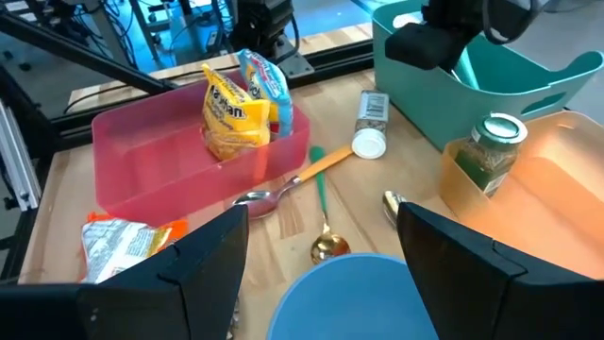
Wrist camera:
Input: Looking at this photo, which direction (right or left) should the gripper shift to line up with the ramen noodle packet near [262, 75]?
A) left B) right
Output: A) left
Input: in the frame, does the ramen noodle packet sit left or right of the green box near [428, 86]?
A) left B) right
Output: A) left
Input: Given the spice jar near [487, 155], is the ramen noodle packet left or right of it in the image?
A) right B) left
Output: B) left
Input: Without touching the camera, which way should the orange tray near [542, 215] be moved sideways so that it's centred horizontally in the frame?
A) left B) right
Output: A) left
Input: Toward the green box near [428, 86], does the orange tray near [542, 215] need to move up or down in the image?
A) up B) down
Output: A) up
